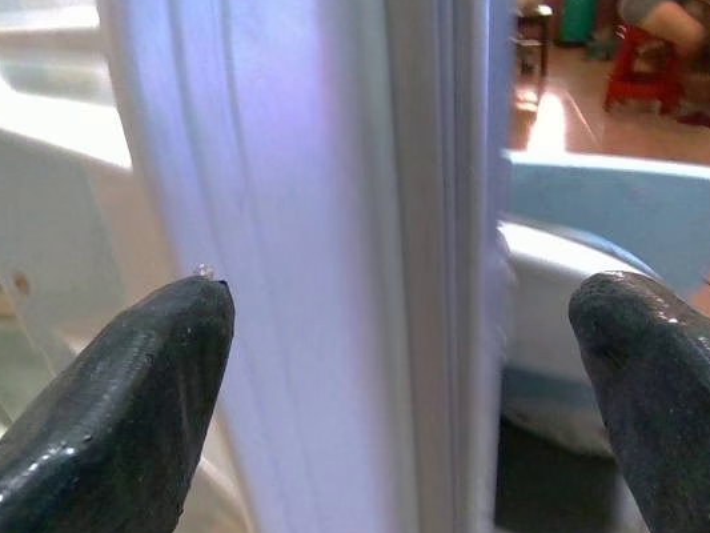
Q: Need depth of the surface at 140,415 from the camera.
A: About 2.5 inches.
Q: Need depth of the surface at 195,323 from the camera.
A: About 3.2 inches.
Q: Need depth of the surface at 256,501 from the camera.
A: About 9.5 inches.
Q: Need depth of the surface at 121,517 from the camera.
A: About 2.4 inches.
Q: Need depth of the surface at 696,524 from the camera.
A: About 2.7 inches.
